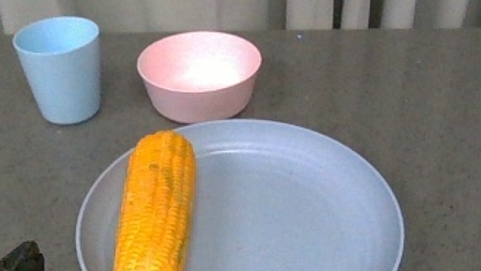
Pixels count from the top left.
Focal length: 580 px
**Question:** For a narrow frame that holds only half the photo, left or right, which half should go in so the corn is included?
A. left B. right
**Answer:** A

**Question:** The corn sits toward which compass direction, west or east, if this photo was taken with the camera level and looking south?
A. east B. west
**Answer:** A

